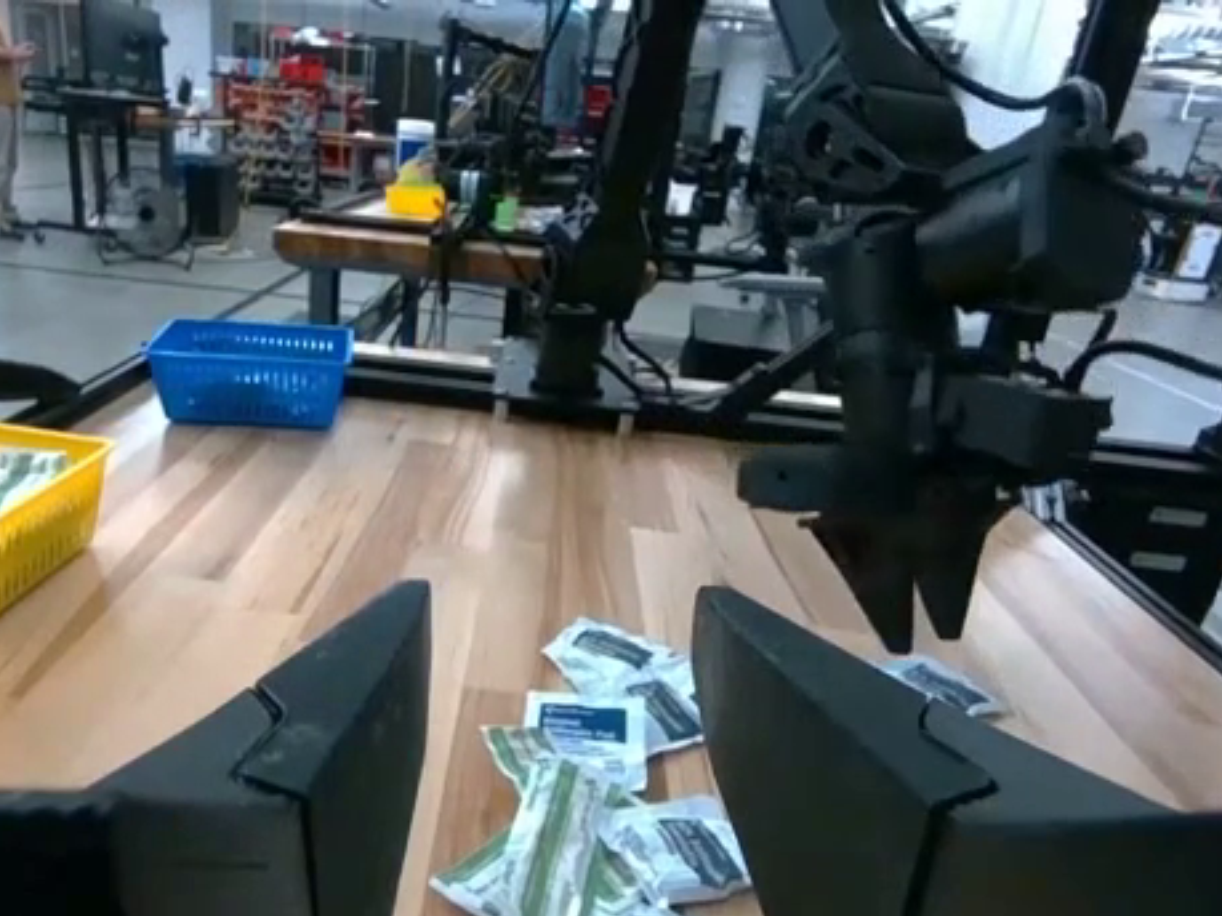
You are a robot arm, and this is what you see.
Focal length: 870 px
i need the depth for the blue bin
0.658 m
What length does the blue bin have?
0.141 m
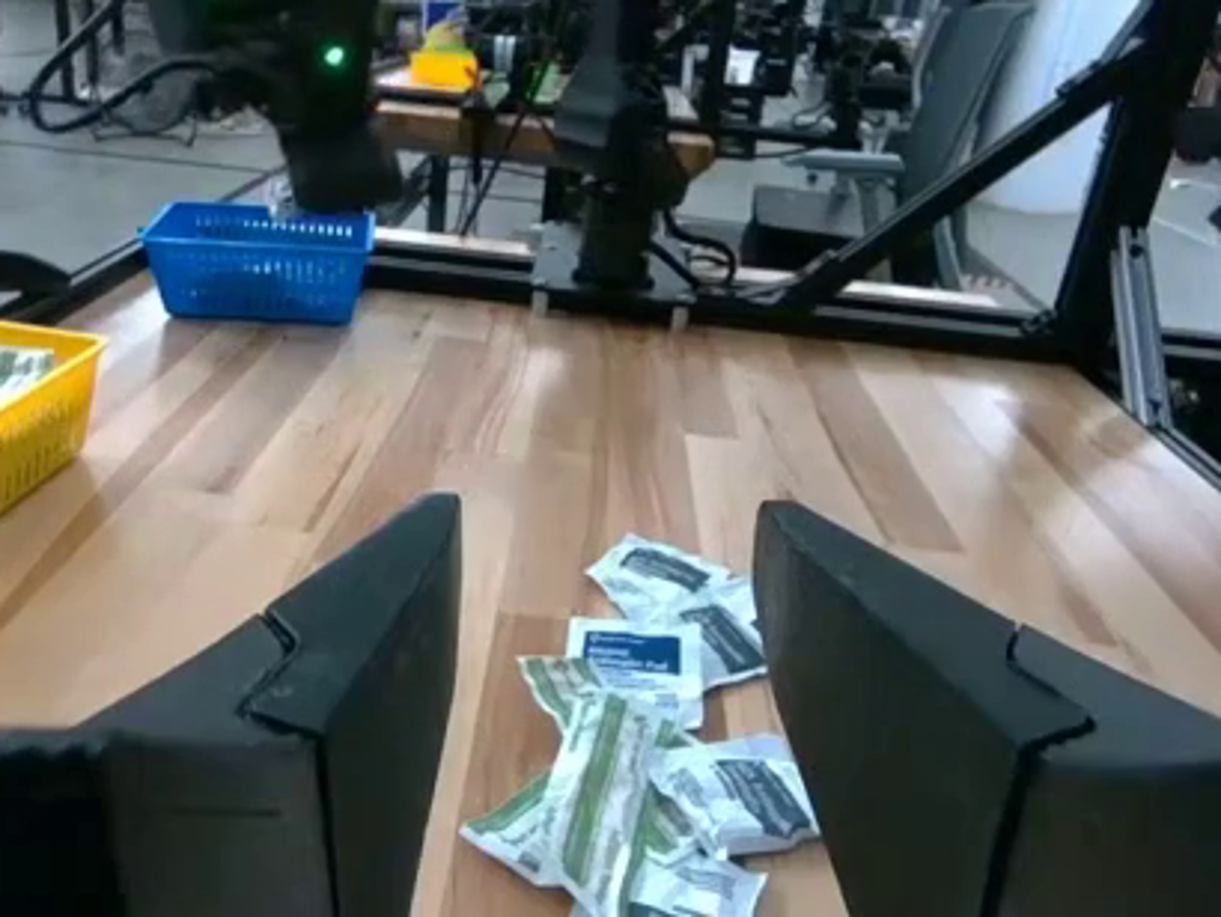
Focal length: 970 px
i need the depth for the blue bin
0.659 m
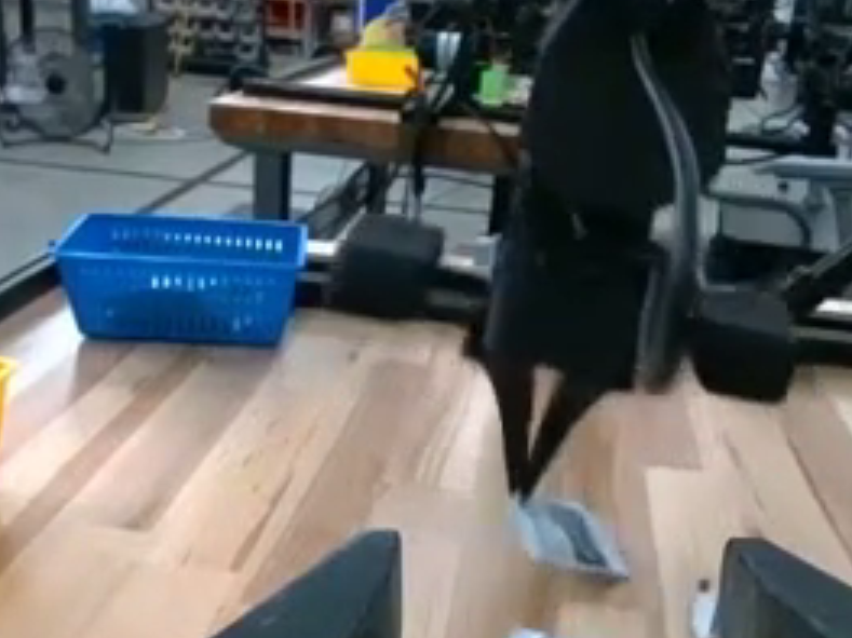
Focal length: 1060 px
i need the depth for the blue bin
0.659 m
